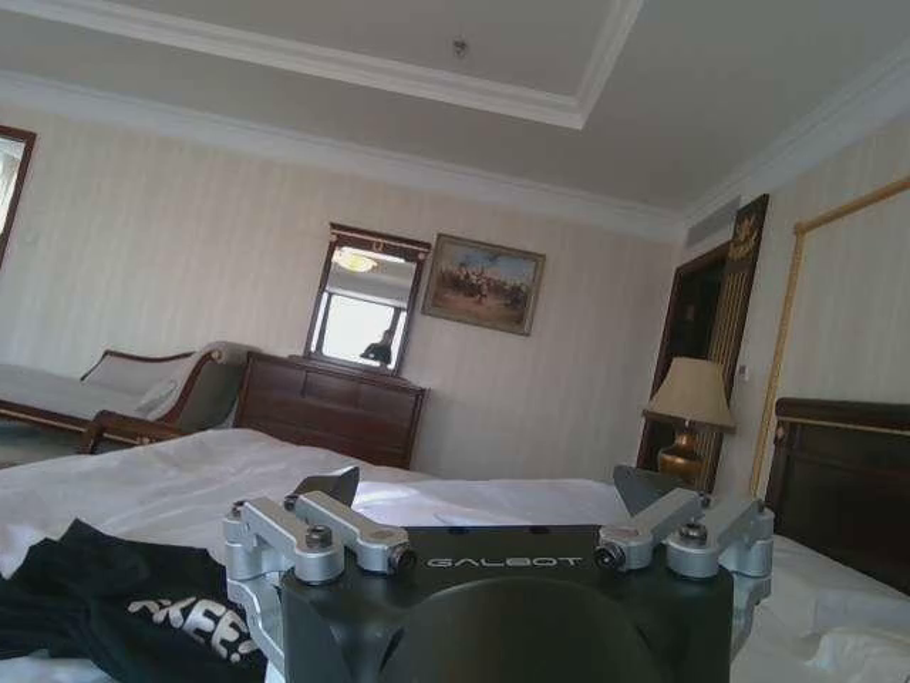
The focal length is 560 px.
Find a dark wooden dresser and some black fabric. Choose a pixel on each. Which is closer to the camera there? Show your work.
Dark wooden dresser: pixel (356, 413), depth: about 340.6 cm
Black fabric: pixel (147, 611), depth: about 62.7 cm
Compare the depths: 62.7 < 340.6
Closer to the camera: black fabric
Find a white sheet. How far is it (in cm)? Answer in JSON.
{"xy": [168, 491], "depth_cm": 115.7}
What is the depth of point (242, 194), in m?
3.920
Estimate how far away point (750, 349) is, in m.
2.631
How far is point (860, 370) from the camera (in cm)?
185.7
